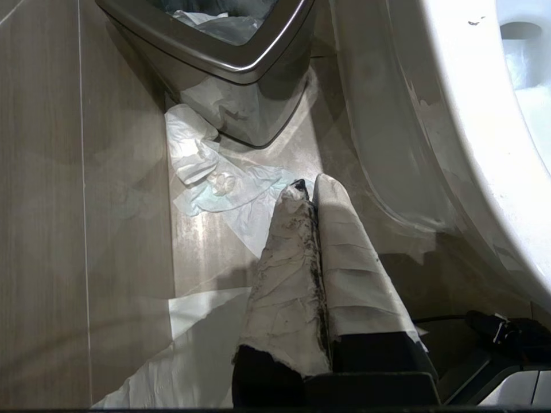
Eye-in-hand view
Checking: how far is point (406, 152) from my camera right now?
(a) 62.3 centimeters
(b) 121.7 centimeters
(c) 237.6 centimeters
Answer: a
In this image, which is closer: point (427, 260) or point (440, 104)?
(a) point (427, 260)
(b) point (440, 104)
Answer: b
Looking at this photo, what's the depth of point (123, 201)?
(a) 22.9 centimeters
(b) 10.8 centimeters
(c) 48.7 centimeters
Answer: c
